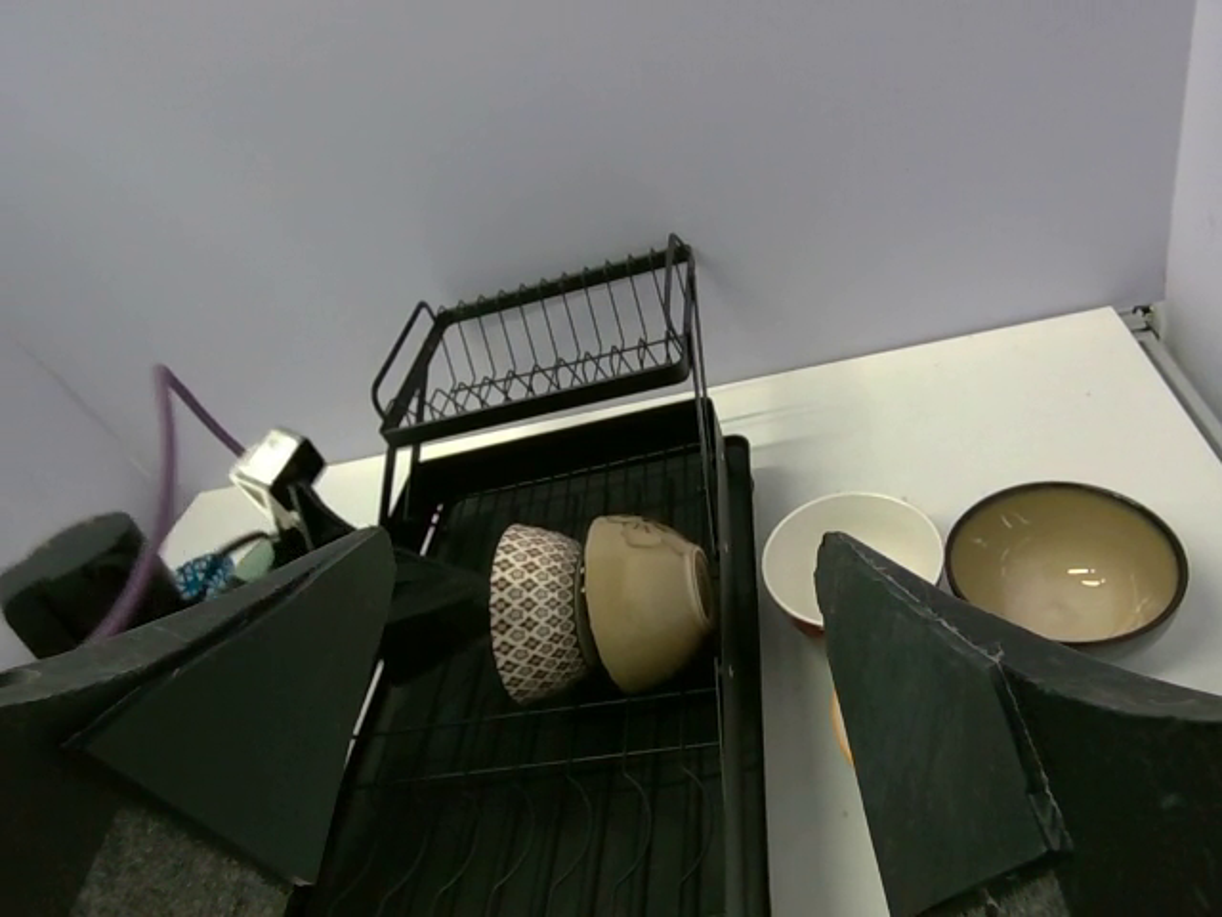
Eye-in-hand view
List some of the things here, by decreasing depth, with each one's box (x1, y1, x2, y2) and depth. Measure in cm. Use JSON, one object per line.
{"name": "black dish rack", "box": [370, 235, 705, 447], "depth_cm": 74.2}
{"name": "white bowl", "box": [762, 493, 943, 632], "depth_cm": 51.9}
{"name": "black dish rack", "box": [298, 237, 768, 917], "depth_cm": 49.7}
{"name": "beige bowl", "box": [945, 481, 1188, 644], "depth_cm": 46.6}
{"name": "beige bowl", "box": [584, 516, 712, 693], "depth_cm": 43.7}

